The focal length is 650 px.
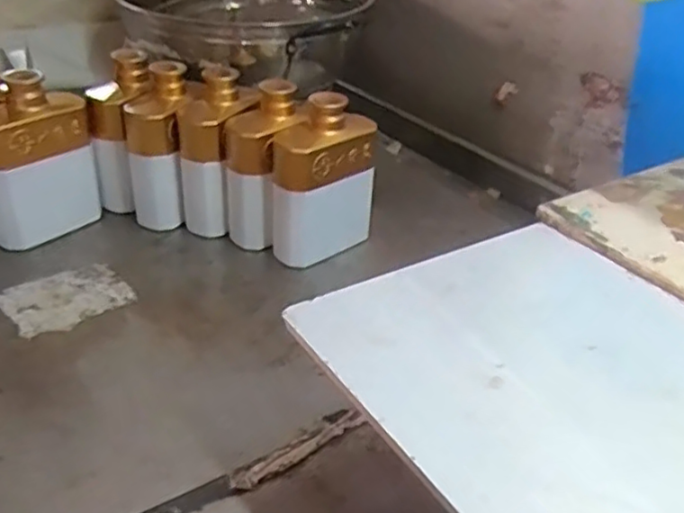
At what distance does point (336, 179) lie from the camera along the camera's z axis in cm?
61.9

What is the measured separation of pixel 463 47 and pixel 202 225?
39.1 cm

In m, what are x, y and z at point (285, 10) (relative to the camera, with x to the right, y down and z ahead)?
(-0.075, -0.326, 0.861)

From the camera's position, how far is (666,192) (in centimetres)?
55.0

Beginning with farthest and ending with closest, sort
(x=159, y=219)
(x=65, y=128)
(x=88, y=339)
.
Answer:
(x=159, y=219) > (x=65, y=128) > (x=88, y=339)

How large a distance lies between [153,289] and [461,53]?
471 mm

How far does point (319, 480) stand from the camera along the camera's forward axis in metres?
0.45

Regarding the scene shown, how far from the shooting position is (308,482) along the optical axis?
447 mm

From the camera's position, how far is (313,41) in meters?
0.71

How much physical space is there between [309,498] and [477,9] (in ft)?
1.92

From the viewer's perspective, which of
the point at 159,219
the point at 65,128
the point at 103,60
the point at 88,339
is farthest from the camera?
the point at 103,60

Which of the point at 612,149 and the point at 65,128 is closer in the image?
the point at 65,128

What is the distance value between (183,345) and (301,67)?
341 millimetres

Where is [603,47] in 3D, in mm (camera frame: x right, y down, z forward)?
(263, -211, 654)

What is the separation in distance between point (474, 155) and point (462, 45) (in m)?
0.14

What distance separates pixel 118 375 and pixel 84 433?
61 millimetres

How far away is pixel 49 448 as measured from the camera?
0.46 metres

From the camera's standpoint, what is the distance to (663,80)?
2.031ft

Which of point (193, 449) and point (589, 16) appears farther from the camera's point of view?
point (589, 16)

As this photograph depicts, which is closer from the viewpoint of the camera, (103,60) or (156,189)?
(156,189)

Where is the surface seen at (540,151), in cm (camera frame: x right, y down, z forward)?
(23.7, -12.5, 77.5)

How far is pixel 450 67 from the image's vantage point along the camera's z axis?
821 mm

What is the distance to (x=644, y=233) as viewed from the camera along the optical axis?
1.597ft
